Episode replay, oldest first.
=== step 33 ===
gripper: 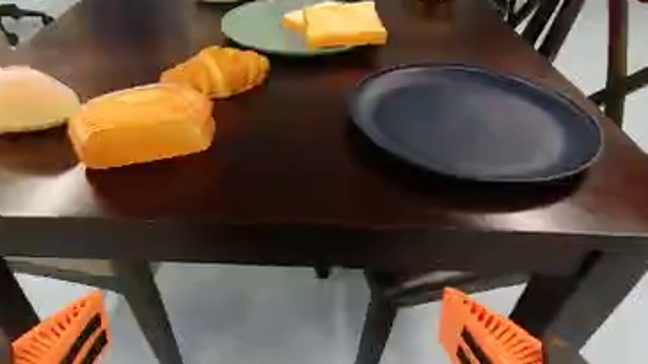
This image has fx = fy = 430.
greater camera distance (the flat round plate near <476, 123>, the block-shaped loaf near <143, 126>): The flat round plate
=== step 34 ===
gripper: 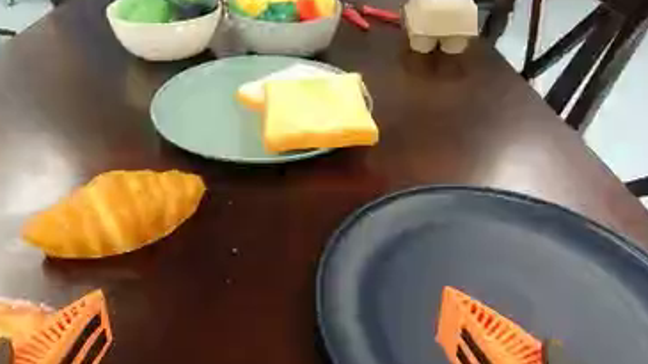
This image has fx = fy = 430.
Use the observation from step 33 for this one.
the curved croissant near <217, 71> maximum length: 0.13 m
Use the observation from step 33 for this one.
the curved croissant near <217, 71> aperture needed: 0.07 m
